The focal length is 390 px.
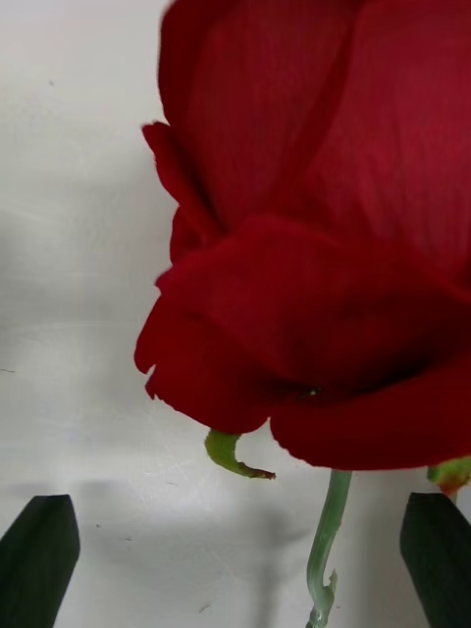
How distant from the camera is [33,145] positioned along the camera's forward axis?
92 millimetres

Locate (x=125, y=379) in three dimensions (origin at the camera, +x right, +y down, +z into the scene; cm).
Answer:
(-2.9, 1.8, 10.6)

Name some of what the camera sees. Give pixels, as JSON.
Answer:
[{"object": "deep-red bloom", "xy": [323, 245]}]

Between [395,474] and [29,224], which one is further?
[395,474]

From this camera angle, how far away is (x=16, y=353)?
0.10m

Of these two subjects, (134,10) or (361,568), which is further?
(361,568)

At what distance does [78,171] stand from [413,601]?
0.18 m

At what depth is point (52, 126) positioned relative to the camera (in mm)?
92

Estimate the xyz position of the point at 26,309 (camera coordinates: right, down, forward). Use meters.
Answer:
(-0.053, -0.002, 0.099)

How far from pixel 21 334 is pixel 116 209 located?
0.134 ft

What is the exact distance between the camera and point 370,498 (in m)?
0.13

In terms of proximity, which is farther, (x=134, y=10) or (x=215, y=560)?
(x=215, y=560)

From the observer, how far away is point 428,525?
8.5 cm

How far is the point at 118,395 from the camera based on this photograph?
107mm

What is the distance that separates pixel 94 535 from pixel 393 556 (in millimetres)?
101

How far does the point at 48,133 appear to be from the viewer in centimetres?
9.2

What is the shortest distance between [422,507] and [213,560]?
6.8 centimetres

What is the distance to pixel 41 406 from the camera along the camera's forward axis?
104 millimetres
